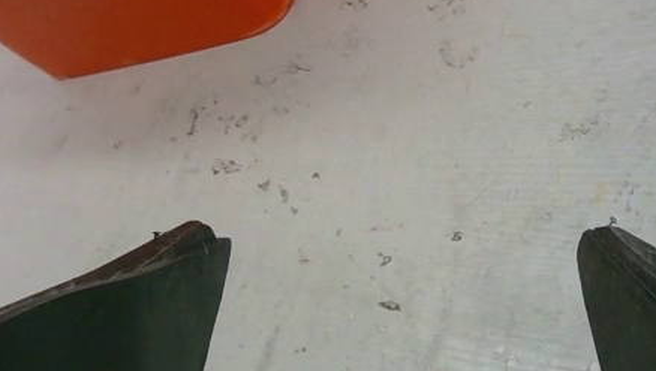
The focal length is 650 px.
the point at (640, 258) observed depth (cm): 11.2
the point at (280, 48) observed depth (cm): 43.0
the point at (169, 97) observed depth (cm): 45.7
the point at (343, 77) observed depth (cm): 38.8
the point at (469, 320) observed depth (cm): 28.0
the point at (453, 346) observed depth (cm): 27.9
